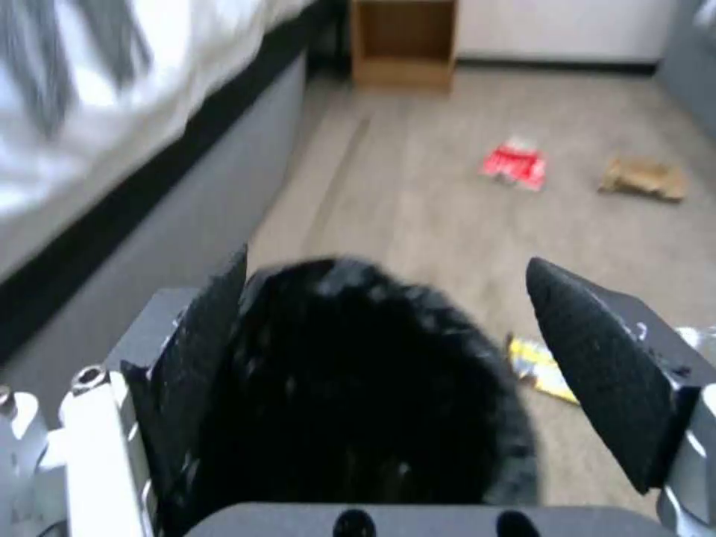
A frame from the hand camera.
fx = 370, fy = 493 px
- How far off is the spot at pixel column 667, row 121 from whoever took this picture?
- 49 in
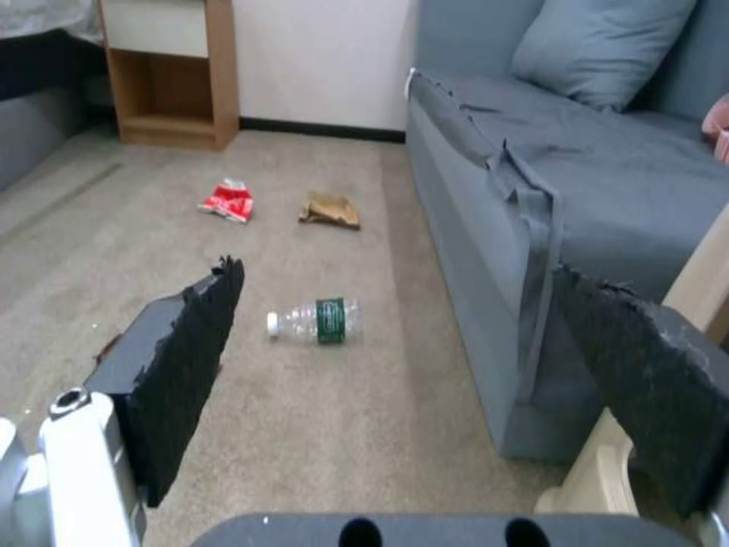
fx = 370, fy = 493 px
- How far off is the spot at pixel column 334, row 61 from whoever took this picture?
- 68 in
